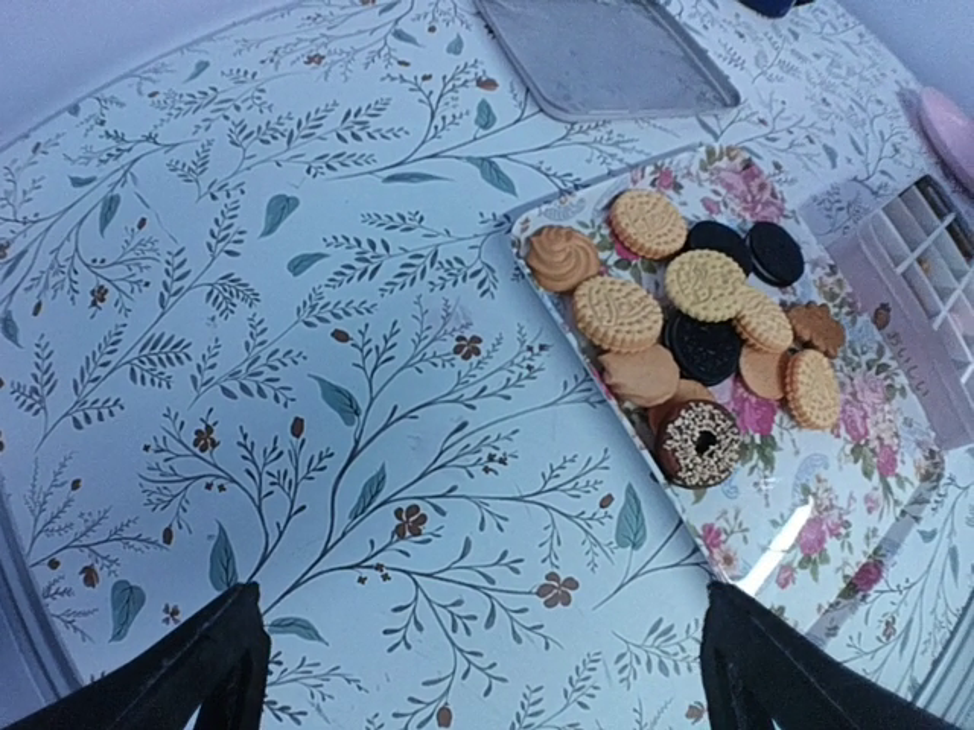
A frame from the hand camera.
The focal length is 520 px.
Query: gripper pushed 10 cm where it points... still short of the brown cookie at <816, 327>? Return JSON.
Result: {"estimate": true}
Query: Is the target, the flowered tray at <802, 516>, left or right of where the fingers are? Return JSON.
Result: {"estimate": "right"}
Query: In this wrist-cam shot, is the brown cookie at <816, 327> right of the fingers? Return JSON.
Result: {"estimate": true}
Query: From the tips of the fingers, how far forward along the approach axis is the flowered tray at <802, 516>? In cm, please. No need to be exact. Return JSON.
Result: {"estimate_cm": 12}
